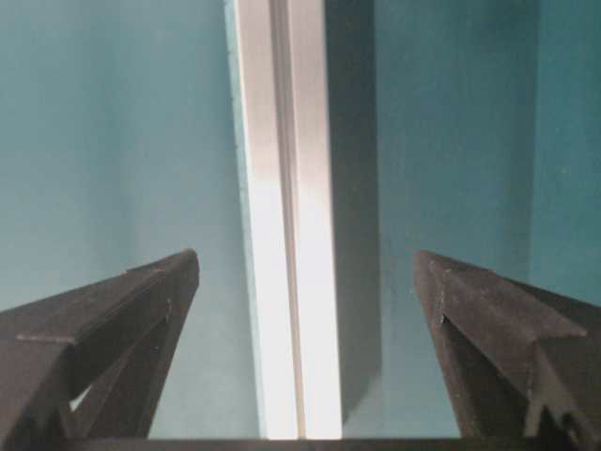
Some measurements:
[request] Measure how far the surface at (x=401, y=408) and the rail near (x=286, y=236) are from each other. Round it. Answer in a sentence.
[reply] My estimate is 12 centimetres.
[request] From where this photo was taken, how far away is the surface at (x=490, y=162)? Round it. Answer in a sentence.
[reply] I'd say 26 centimetres.
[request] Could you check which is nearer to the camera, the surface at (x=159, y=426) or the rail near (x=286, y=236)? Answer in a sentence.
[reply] The rail near (x=286, y=236) is closer.
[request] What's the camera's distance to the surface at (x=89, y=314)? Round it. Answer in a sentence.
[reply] It's 10 centimetres away.
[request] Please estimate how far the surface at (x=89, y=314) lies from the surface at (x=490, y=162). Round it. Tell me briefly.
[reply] About 21 centimetres, straight-line.
